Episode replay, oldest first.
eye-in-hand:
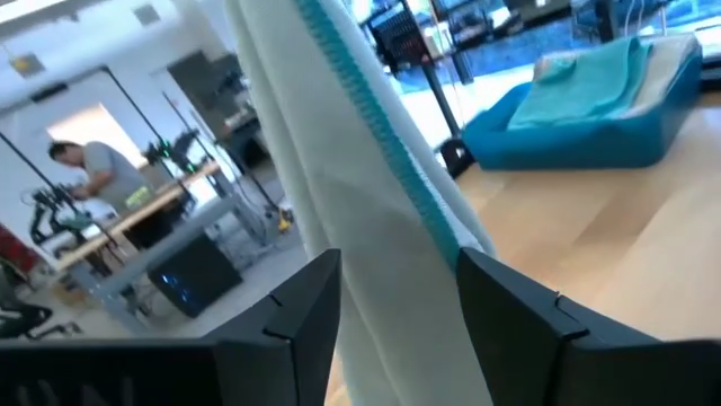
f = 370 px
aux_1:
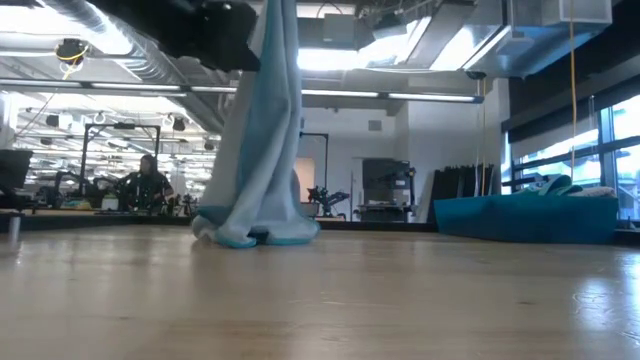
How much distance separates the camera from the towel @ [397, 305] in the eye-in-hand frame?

Roughly 11.6 centimeters from the viewpoint.

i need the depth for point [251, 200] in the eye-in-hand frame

Looks like 344.9 centimeters.

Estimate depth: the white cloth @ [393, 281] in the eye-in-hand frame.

It's roughly 11.5 centimeters from the lens.

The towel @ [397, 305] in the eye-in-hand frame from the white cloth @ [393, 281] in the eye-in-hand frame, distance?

I'd say 0.8 centimeters.

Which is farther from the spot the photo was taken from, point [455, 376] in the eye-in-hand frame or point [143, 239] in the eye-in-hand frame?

Looks like point [143, 239] in the eye-in-hand frame.

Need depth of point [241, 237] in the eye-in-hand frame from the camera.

321.4 centimeters, roughly.

